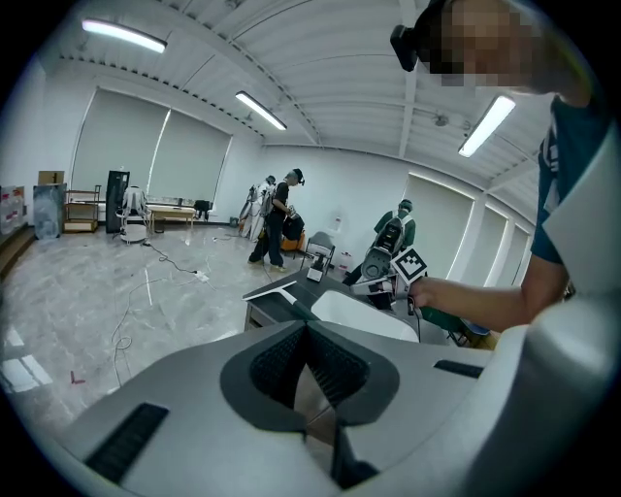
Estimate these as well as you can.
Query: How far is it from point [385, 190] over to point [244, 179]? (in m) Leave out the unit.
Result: 4.018
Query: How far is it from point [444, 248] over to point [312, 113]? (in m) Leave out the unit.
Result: 3.926
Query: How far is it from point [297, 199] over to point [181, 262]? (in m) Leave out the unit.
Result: 2.942
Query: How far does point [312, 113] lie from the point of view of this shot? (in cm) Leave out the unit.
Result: 223.2
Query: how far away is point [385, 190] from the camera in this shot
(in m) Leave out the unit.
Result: 2.853
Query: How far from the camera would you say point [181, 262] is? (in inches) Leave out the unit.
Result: 65.8
